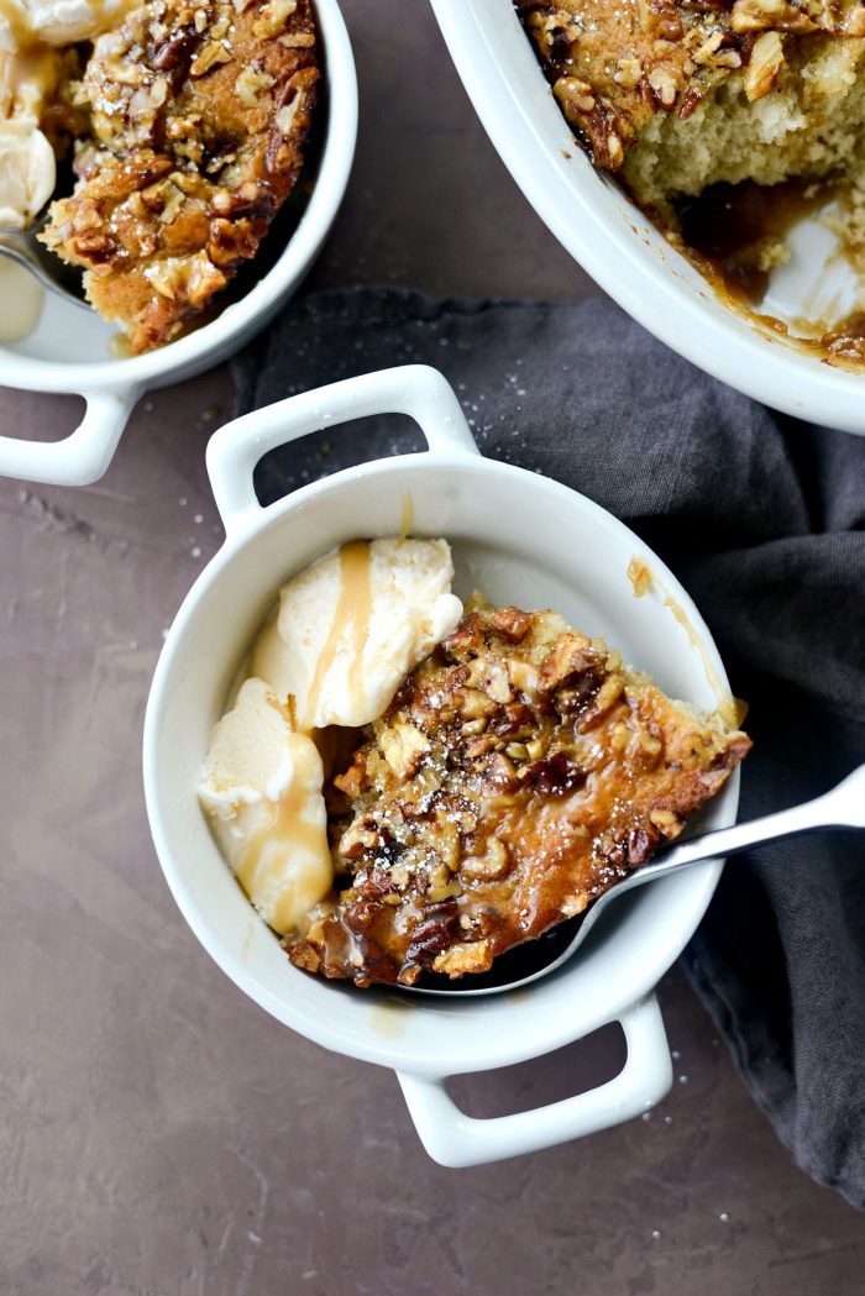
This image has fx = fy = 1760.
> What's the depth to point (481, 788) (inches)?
about 15.7 in
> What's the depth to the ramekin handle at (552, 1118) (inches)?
about 15.6 in
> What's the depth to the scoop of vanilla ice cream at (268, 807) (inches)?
about 16.1 in
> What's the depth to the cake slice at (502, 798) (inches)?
about 15.6 in
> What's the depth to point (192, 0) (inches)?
about 16.4 in
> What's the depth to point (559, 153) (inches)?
about 15.2 in
